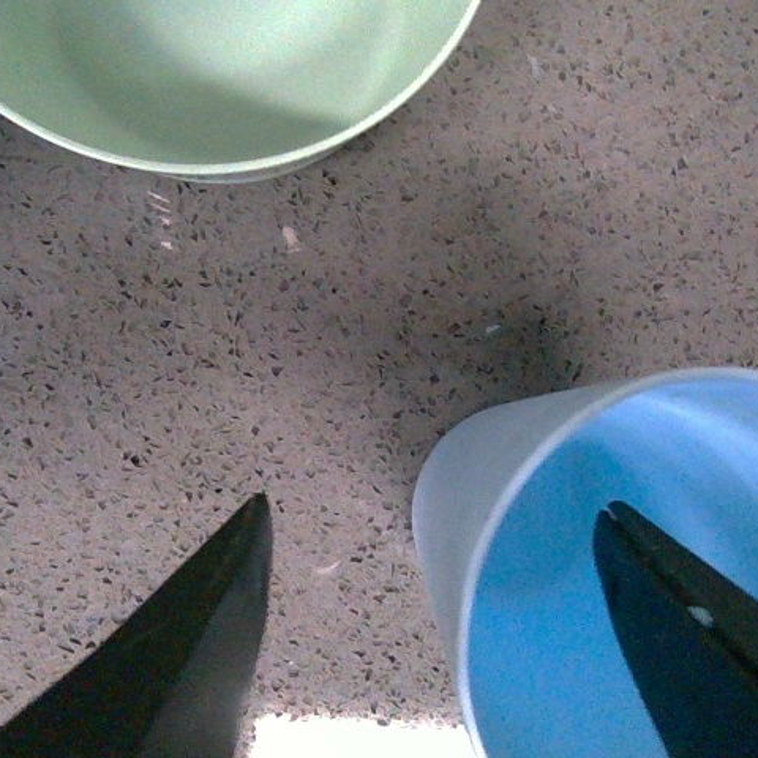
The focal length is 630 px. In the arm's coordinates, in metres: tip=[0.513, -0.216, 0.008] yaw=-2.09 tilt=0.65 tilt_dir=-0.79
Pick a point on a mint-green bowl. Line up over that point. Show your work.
Mint-green bowl: pixel (185, 78)
Spot straight below the gripper: (428, 520)
Gap right in the image ~ -0.047 m
Gap up in the image ~ 0.102 m
Image right, in the arm's axes = (cos(yaw), sin(yaw)) = (cos(-2.09), sin(-2.09)) = (-0.496, -0.868)
Image up, in the arm's axes = (-sin(yaw), cos(yaw)) = (0.868, -0.496)
Move = gap right * image right + gap up * image up = -0.047 * (-0.496, -0.868) + 0.102 * (0.868, -0.496) = (0.112, -0.010) m
New position = tip + move = (0.513, -0.216) + (0.112, -0.010) = (0.625, -0.226) m
Length of the move = sqrt(0.112**2 + (-0.010)**2) = 0.112 m
Lined up before moving (within 0.02 m)? 0.112 >= 0.02, so no
